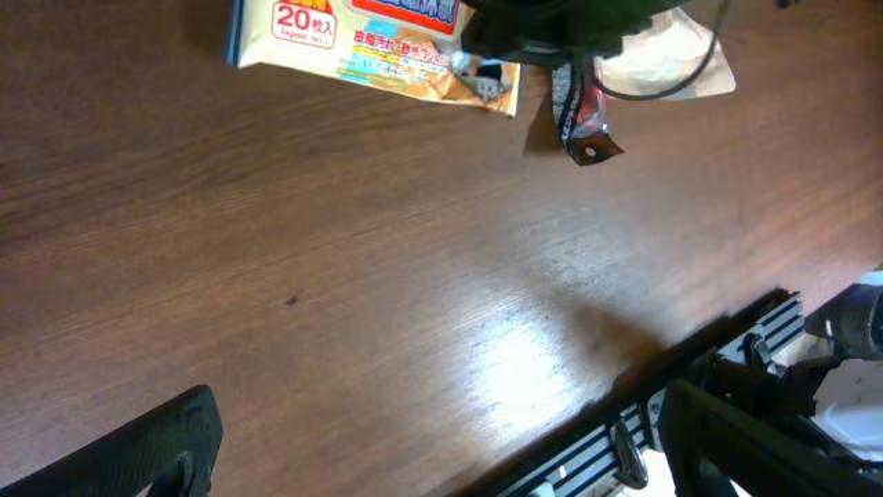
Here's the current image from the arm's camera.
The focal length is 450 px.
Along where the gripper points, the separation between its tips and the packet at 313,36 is two hundred forty-seven millimetres.
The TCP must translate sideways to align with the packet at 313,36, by eighty-three millimetres left.
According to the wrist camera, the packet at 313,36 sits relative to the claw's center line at sixty-nine millimetres up.
